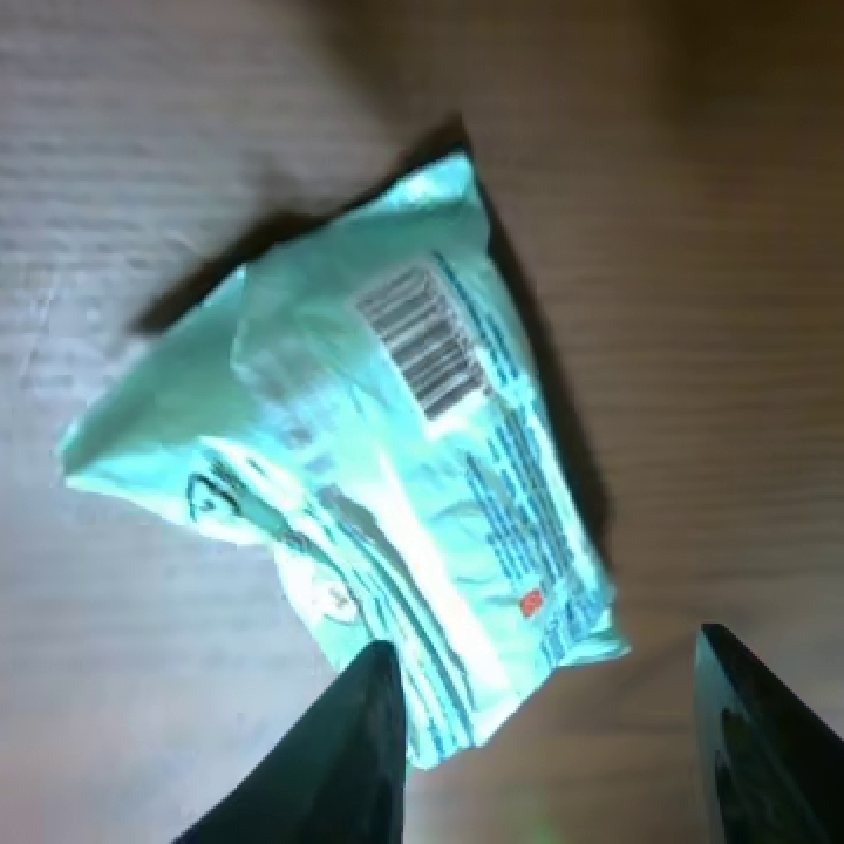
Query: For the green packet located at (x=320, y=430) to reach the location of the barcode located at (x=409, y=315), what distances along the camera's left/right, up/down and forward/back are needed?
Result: Right 0.5 inches, up 0.8 inches, forward 0.2 inches.
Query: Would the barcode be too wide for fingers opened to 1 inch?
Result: No.
